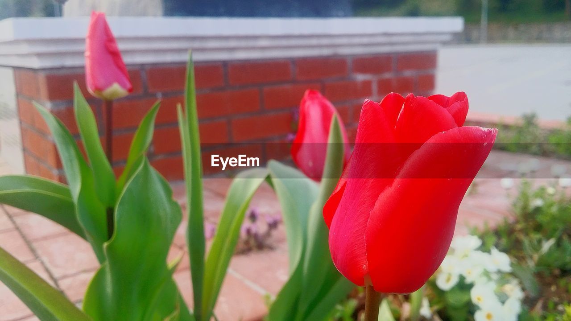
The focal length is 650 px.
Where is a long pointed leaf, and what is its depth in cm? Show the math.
Location: (318, 223)
Opposite edges: (301, 319), (337, 119)
Size in pixels = √((337 - 301)² + (319 - 119)²) = 203 px
Actual size ≈ 9.6 cm
Distance from the camera = focal length × actual size / size in pixels = 650 × 9.6 / 203 = 30.7 cm
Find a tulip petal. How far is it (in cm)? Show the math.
Location: (360, 192)
Opposite edges: (342, 273), (377, 103)
Size in pixels = √((377 - 342)² + (273 - 103)²) = 174 px
Actual size ≈ 5.6 cm
Distance from the camera = focal length × actual size / size in pixels = 650 × 5.6 / 174 = 20.9 cm
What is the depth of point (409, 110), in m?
0.20
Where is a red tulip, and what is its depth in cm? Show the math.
Location: (403, 190)
Opposite edges: (362, 284), (443, 96)
Size in pixels = √((443 - 362)² + (284 - 96)²) = 205 px
Actual size ≈ 6.4 cm
Distance from the camera = focal length × actual size / size in pixels = 650 × 6.4 / 205 = 20.3 cm
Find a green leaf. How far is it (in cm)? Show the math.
Location: (193, 189)
Opposite edges: (188, 55), (200, 317)
Size in pixels = √((200 - 188)² + (317 - 55)²) = 262 px
Actual size ≈ 12.6 cm
Distance from the camera = focal length × actual size / size in pixels = 650 × 12.6 / 262 = 31.3 cm
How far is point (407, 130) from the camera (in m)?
0.20
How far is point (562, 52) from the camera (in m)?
0.38
